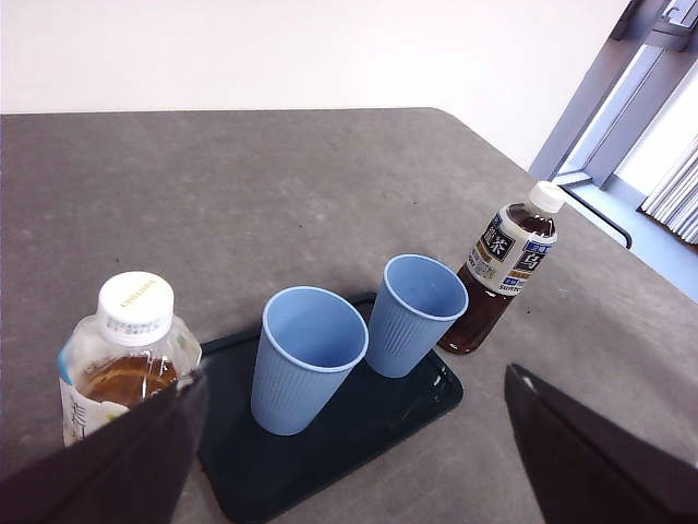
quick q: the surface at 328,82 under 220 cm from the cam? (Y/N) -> Y.
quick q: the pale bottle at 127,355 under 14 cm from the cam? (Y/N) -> N.
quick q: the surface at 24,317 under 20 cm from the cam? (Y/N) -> N.
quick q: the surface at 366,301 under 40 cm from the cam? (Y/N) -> N.
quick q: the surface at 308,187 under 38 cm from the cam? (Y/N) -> N.
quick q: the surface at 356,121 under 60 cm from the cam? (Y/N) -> N.
